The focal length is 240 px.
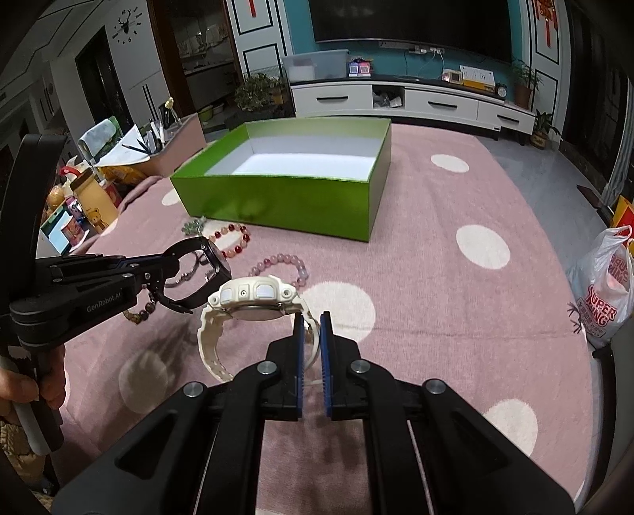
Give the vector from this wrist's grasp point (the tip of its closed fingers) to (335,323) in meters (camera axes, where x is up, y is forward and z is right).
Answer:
(-0.019, 0.072, 0.017)

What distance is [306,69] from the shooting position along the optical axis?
139.7 cm

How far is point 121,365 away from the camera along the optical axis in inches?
7.27

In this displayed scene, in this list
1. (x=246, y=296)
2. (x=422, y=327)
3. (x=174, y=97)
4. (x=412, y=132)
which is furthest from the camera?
(x=174, y=97)

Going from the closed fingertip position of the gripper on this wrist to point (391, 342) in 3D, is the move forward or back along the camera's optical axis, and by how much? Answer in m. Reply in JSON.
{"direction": "forward", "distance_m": 0.051}

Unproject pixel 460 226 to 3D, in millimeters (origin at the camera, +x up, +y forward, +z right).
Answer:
(37, 253, 175)

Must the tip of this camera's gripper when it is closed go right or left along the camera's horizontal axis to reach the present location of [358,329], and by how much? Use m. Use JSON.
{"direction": "right", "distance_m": 0.036}

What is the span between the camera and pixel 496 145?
1.352 meters

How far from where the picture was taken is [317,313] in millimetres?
209

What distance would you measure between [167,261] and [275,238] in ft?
0.435

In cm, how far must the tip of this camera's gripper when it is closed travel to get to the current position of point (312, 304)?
8.6

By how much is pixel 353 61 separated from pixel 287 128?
159.9 centimetres

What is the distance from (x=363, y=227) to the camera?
0.791 feet

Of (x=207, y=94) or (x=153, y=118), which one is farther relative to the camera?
(x=207, y=94)

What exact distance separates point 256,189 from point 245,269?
8.6 cm

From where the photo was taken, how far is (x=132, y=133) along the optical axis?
1.540 feet

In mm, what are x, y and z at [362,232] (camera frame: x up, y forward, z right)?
(26, 246, 50)

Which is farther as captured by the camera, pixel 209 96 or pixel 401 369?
pixel 209 96

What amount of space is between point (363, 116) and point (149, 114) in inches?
97.30

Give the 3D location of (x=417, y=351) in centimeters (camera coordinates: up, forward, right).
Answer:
(-7.4, 17.1, 8.2)

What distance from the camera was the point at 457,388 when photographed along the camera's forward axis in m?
0.143

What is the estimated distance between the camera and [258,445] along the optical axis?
0.046m

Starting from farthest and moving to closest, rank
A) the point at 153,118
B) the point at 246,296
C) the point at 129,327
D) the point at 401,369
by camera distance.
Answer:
the point at 153,118 → the point at 129,327 → the point at 401,369 → the point at 246,296

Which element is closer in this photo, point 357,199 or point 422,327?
point 422,327

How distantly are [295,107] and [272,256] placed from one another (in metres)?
1.802

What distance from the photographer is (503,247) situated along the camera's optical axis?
221 mm

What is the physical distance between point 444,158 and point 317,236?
0.961 ft
